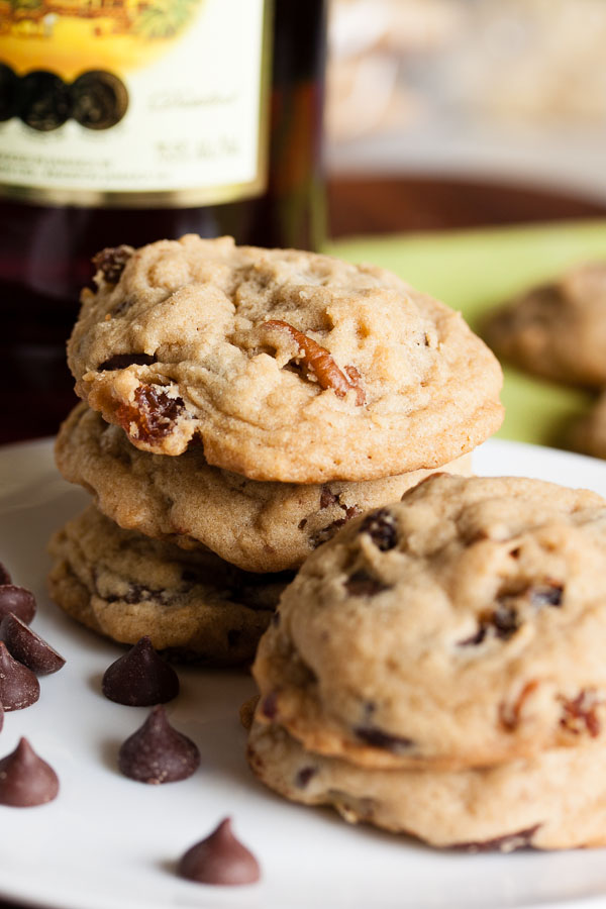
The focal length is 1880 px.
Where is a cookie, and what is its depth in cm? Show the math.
Position in the image: (280, 363)
Edges: (77, 326), (498, 402)
Size in the image = sqrt((498 - 77)**2 + (402 - 326)**2) = 428 px
True size ~ 6.5 cm
Distance from the camera = focal length * true size / size in the image = 1880 * 6.5 / 428 = 28.6 cm
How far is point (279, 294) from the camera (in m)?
0.295
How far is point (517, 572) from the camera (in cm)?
25.3
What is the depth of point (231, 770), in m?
0.268
